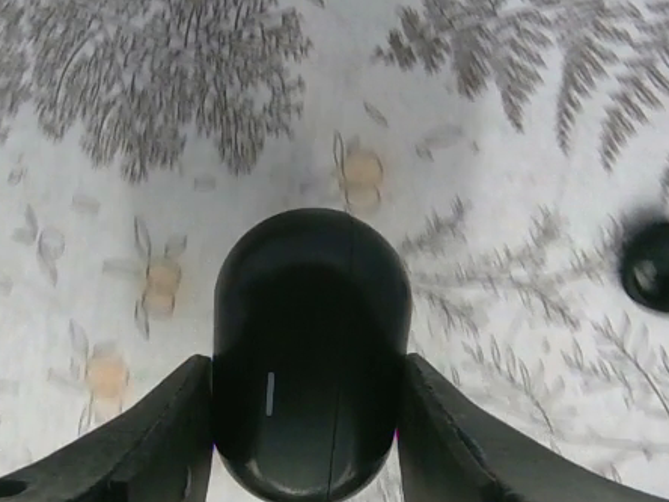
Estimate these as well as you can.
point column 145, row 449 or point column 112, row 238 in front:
point column 145, row 449
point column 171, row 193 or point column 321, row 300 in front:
point column 321, row 300
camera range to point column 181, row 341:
0.184m
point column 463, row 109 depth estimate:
0.166m
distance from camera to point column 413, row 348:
0.184m
